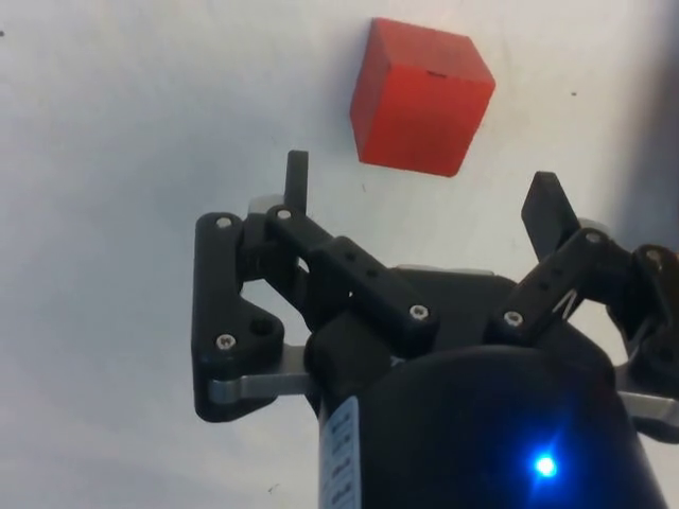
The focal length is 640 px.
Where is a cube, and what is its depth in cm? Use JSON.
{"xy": [421, 95], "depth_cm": 27.5}
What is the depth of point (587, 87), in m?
0.339
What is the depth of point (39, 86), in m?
0.312
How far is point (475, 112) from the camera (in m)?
0.282
